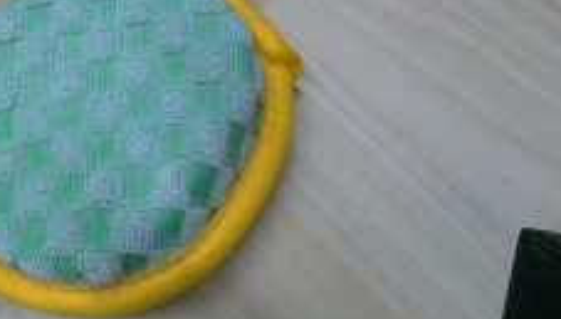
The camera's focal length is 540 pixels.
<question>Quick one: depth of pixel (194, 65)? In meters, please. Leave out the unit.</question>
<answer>0.156</answer>
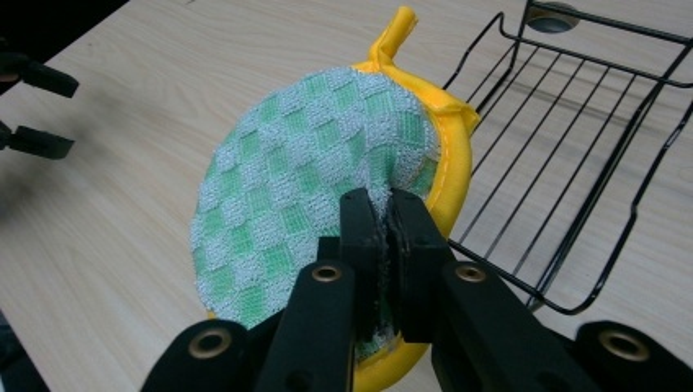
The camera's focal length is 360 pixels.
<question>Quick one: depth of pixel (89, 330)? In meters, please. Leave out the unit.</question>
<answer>0.275</answer>
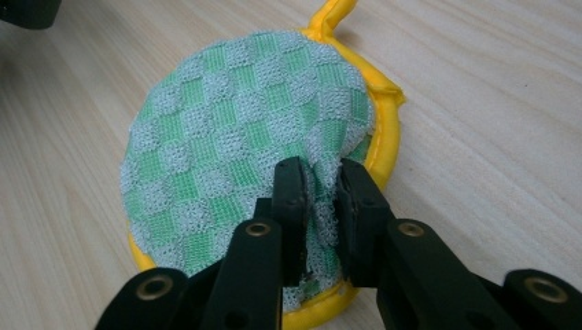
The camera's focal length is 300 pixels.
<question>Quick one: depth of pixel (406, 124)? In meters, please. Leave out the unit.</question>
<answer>0.126</answer>
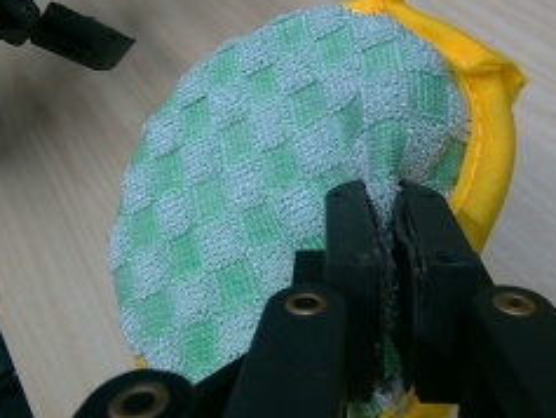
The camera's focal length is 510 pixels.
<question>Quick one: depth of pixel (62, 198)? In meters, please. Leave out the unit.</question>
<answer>0.289</answer>
